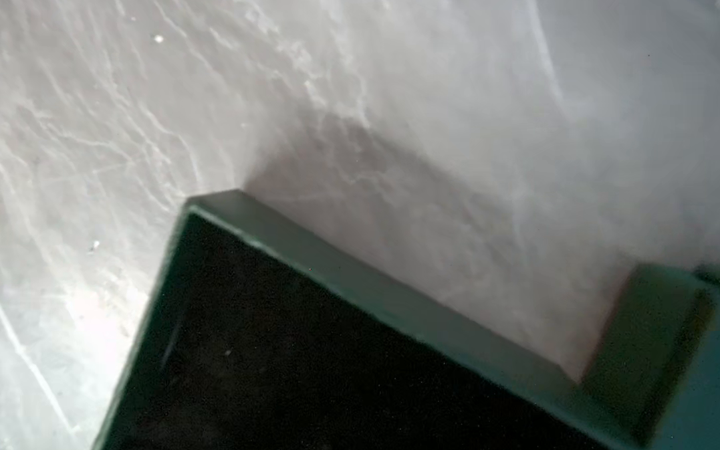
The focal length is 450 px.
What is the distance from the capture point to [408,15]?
0.337 feet

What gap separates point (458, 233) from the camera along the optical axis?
108 mm

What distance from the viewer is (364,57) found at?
4.08 inches

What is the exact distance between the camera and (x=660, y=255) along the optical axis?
4.27 inches

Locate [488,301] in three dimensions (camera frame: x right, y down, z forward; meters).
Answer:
(0.028, 0.016, 0.110)

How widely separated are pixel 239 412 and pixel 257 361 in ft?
0.045

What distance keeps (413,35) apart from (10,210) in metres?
0.113

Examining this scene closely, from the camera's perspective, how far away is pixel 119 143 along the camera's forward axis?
0.346 feet

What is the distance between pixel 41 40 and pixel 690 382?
0.507 feet

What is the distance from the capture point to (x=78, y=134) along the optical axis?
105 millimetres

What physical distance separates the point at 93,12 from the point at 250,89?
0.045 m

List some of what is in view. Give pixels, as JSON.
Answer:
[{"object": "dark green jewelry box", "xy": [365, 283]}]

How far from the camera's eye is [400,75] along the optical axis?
0.104 metres

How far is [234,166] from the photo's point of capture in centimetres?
10.6

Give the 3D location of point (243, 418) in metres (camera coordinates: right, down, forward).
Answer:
(-0.030, 0.046, 0.110)
